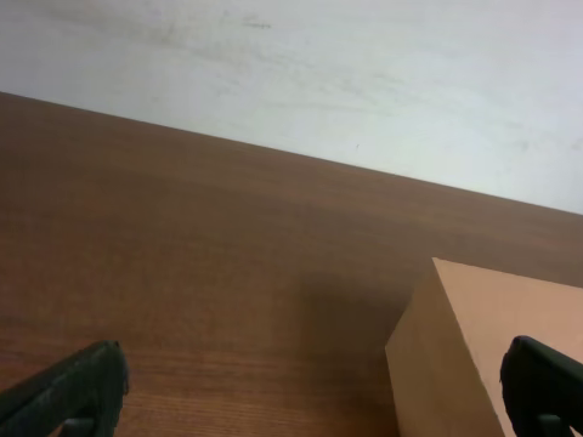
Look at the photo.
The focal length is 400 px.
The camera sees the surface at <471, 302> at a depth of 23.8 cm.
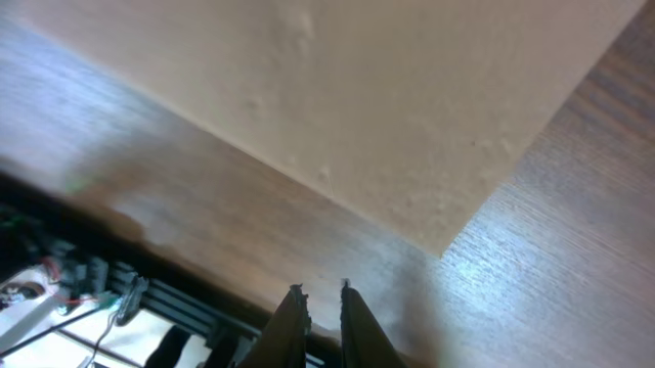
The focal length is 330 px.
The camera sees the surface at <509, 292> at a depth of 29.1 cm.
